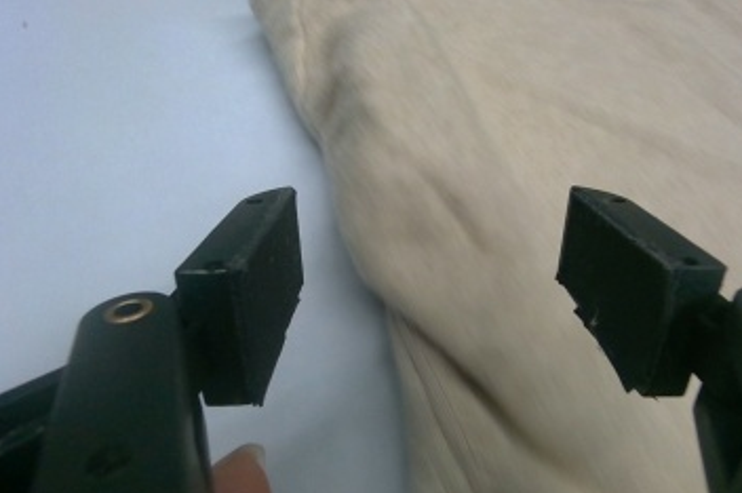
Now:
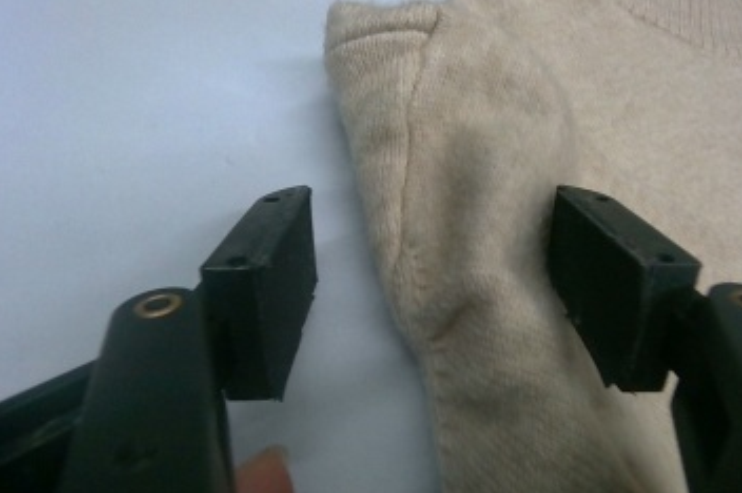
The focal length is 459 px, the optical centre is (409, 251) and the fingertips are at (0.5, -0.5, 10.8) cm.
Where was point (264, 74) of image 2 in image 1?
[209, 32]
